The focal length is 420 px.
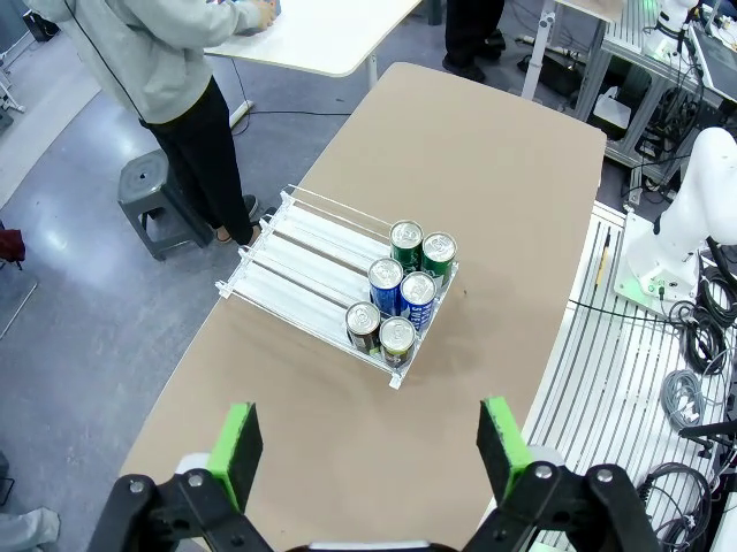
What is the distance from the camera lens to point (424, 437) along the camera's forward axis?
0.635 metres

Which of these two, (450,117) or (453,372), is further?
(450,117)

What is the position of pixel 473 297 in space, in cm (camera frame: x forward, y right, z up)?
(73.0, 18.9, -3.1)

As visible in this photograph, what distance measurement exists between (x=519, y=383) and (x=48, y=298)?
2.336 m

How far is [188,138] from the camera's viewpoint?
1146 mm

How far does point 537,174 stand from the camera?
2.745ft

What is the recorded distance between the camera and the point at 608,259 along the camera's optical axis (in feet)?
2.944

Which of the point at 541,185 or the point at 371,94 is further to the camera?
the point at 371,94

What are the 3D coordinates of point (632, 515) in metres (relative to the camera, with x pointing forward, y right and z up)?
(0.073, 0.063, -0.057)

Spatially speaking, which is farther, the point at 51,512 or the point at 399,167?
the point at 51,512

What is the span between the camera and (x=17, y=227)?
81.78 inches

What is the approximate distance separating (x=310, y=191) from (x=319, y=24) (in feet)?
2.298

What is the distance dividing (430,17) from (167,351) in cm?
271.5

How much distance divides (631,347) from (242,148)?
2050 millimetres

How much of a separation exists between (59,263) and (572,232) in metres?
2.463

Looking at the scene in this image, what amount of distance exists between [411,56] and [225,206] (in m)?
1.708

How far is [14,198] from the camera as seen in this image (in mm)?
2215

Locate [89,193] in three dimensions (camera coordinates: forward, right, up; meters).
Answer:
(2.109, -1.722, 0.531)

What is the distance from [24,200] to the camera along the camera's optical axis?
2.180 metres

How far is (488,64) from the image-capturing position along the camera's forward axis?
92.22 inches

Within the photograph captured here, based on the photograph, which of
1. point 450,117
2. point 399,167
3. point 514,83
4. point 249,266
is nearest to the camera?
point 249,266

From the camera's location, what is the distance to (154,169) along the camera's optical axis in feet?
5.167

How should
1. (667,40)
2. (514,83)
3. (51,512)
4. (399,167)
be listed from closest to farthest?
(399,167)
(667,40)
(51,512)
(514,83)
